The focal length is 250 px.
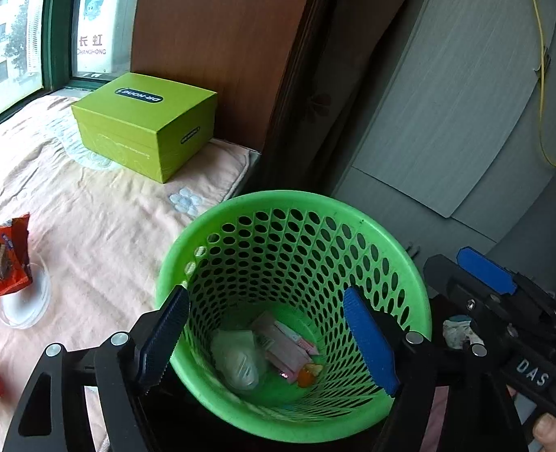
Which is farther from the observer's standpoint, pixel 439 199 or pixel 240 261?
pixel 439 199

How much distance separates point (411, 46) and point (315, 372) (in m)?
0.682

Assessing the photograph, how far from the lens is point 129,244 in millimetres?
243

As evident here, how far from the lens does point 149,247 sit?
0.250 metres

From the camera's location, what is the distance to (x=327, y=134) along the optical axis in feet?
2.325

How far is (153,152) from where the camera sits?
0.909 ft

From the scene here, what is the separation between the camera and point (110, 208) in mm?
266

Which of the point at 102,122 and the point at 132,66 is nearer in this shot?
the point at 102,122

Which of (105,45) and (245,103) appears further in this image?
(105,45)

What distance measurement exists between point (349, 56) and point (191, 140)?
0.482 metres

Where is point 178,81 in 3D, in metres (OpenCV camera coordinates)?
(-0.171, -0.253, 0.359)

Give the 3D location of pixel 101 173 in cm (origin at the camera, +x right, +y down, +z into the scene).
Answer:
(-26.1, -7.8, 30.0)

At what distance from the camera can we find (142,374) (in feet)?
0.193

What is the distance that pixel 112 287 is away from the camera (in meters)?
0.206

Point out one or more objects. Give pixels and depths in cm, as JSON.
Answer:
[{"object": "green box", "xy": [143, 126], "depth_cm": 25.3}, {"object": "green basket", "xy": [294, 208], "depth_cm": 31.6}, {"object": "bed cover", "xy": [94, 232], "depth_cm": 23.8}]

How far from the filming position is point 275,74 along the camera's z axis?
12.95 inches

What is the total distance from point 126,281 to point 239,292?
8.01 inches

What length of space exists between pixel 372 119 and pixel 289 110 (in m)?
0.250
